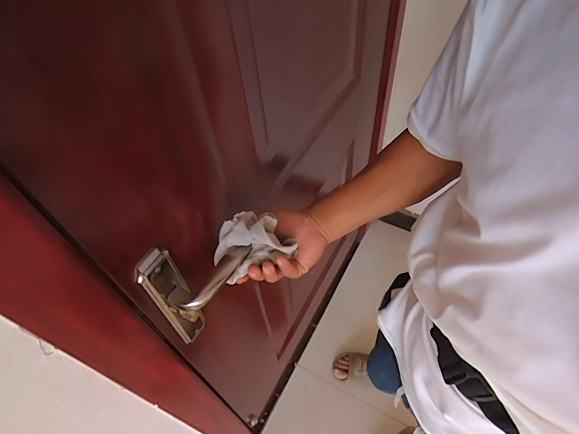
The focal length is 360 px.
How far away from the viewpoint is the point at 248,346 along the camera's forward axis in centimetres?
134.4

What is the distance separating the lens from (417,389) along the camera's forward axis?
1.414 feet

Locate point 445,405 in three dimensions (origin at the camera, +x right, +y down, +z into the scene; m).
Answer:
(0.164, 0.199, 0.378)

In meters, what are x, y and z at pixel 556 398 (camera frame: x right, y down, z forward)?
(0.198, 0.135, 0.266)

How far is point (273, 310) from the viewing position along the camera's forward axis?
4.635 ft

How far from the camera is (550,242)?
235 mm

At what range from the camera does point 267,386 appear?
1294mm

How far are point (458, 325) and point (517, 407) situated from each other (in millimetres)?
75

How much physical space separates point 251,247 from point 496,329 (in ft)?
1.005

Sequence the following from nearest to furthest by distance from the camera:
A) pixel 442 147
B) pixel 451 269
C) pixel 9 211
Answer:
pixel 9 211 < pixel 451 269 < pixel 442 147

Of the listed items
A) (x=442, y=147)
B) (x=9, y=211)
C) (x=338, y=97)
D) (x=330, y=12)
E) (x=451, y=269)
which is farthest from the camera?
(x=338, y=97)

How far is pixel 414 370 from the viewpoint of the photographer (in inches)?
16.77

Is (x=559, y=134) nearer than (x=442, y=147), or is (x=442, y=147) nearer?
(x=559, y=134)

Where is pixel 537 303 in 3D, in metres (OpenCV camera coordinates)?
(0.189, 0.067, 0.275)

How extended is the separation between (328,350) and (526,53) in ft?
4.232

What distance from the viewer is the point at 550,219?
230mm

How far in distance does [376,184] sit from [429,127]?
0.098m

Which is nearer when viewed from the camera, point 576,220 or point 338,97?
point 576,220

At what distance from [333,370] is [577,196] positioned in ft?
4.042

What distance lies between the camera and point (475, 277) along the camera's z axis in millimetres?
325

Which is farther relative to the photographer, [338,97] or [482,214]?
[338,97]

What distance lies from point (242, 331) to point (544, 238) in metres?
1.237

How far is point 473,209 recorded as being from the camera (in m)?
0.301
